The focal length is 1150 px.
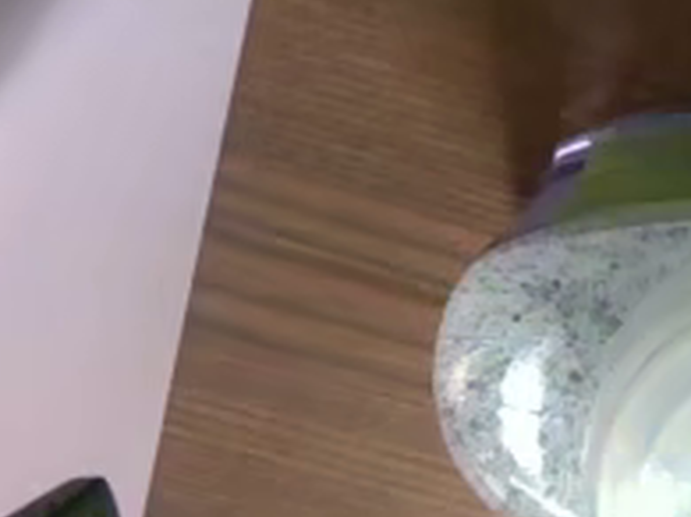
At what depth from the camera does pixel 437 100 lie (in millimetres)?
230

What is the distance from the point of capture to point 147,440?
10.10 inches

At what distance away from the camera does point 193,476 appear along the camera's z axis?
26.6 centimetres

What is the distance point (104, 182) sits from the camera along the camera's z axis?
19.4cm

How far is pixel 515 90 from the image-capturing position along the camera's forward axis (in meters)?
0.23

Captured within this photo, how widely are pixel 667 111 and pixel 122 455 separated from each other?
0.413 feet

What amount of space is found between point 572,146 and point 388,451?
0.252ft

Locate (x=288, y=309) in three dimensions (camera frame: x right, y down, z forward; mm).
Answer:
(-10, 10, 250)

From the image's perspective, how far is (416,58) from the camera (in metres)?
0.23

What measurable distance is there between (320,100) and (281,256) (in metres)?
0.03

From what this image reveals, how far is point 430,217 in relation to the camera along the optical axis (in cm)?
23.7

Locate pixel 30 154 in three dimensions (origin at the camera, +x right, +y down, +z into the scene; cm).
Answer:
(-4.2, -1.5, 16.9)

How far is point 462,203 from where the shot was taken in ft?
0.77

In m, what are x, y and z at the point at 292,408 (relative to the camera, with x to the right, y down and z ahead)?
(-0.010, 0.031, 0.256)

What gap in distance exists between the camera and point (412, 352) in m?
0.24
